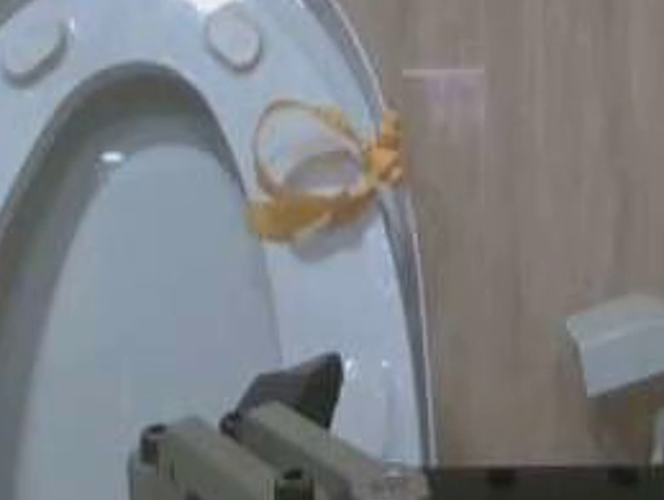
(1) Quick one: depth of the spot at <265, 93>?
Solution: 51.1 centimetres.
(2) Quick one: depth of the spot at <214, 160>?
Solution: 54.1 centimetres.
(3) Quick one: depth of the spot at <662, 178>?
Solution: 77.6 centimetres.
(4) Quick one: depth of the spot at <214, 24>?
Solution: 52.3 centimetres.
